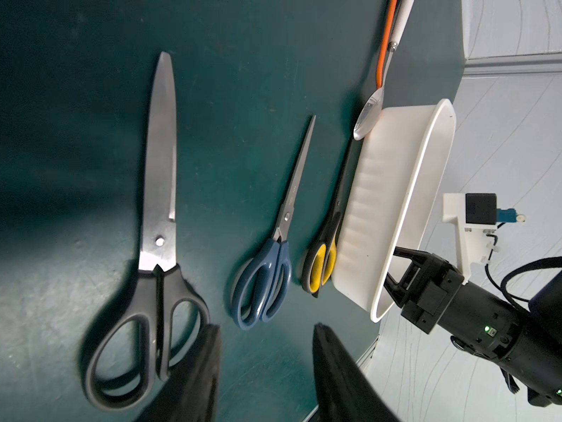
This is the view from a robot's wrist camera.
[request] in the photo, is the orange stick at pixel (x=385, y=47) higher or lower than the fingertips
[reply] higher
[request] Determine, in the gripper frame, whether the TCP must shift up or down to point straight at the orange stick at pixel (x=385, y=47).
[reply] up
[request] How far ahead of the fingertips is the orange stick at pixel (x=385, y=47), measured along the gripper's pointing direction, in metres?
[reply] 0.209 metres
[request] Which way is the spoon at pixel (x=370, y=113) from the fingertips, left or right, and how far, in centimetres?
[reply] 10.5 centimetres right
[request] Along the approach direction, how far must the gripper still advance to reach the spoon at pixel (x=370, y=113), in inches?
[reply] 7.7 inches
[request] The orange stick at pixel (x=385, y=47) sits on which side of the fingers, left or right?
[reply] right
